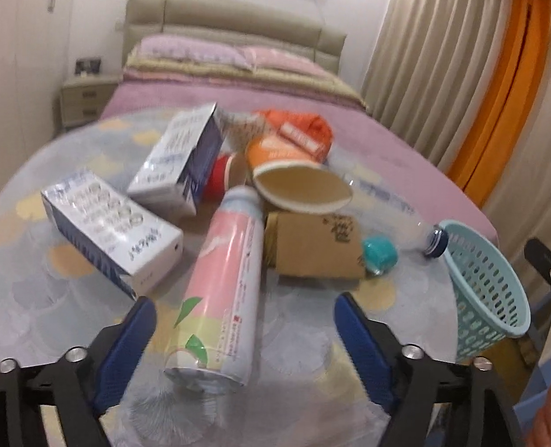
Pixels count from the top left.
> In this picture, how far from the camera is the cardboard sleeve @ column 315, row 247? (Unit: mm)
225
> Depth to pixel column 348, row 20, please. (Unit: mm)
2048
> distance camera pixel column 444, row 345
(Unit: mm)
221
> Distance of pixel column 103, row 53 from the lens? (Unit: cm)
153.9
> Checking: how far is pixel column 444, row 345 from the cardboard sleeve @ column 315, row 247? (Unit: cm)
17.9
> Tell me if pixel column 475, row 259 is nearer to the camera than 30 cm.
No.
